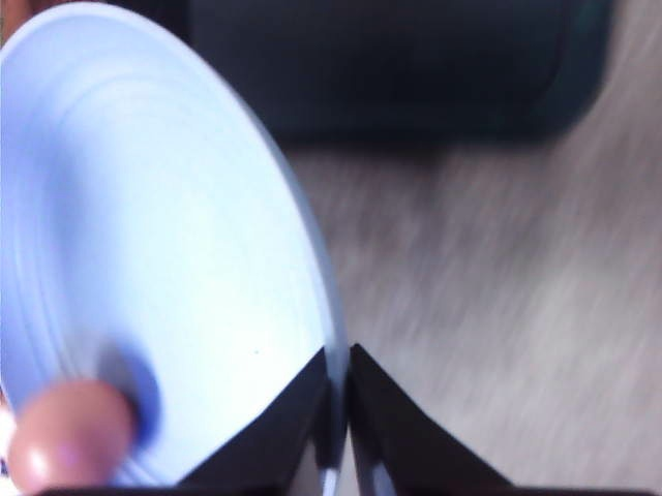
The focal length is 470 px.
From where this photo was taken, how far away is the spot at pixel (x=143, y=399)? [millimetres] 175 millimetres from the camera.
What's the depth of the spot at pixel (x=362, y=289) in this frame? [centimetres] Somewhere near 21.0 centimetres.
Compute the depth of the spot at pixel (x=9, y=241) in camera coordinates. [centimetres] Close to 19.1 centimetres.
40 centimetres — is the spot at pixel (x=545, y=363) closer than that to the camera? Yes
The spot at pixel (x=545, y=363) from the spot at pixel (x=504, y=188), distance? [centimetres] Close to 6.5 centimetres.
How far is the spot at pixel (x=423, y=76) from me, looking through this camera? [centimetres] That's 17.9 centimetres.
